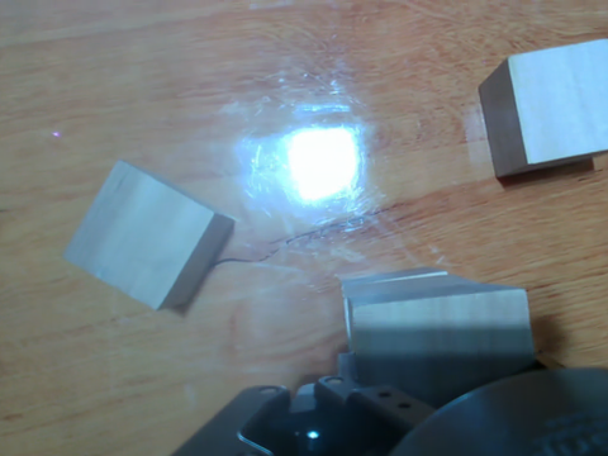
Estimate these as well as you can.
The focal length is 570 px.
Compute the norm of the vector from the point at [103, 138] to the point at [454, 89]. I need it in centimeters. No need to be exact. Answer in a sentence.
The vector from the point at [103, 138] to the point at [454, 89] has a length of 23cm.

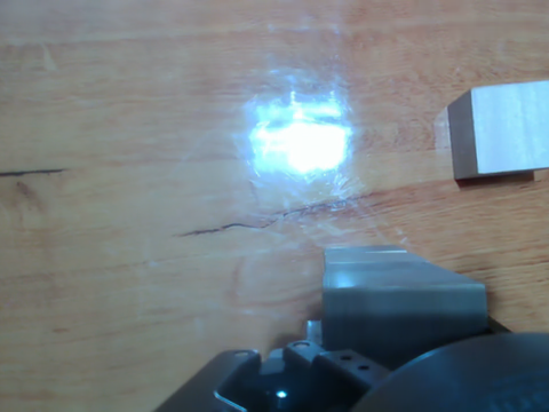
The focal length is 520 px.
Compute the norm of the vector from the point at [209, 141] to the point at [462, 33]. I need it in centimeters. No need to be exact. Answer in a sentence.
The vector from the point at [209, 141] to the point at [462, 33] has a length of 22cm.

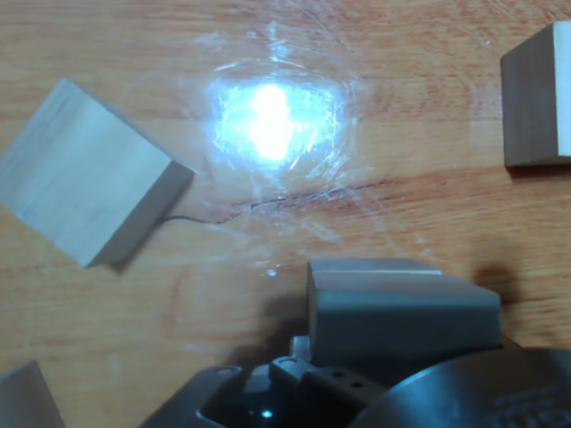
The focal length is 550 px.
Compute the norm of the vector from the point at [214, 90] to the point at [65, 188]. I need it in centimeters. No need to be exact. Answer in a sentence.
The vector from the point at [214, 90] to the point at [65, 188] has a length of 10cm.

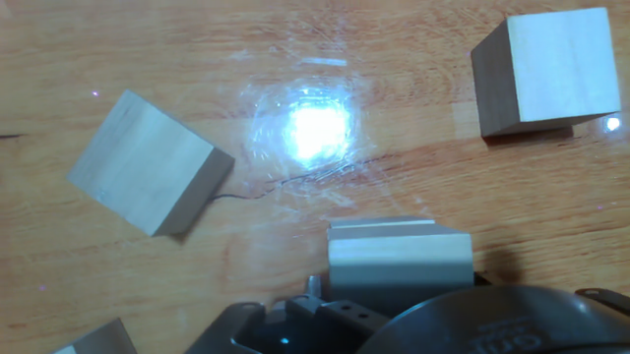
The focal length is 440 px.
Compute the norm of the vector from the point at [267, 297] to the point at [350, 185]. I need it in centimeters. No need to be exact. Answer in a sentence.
The vector from the point at [267, 297] to the point at [350, 185] has a length of 9cm.

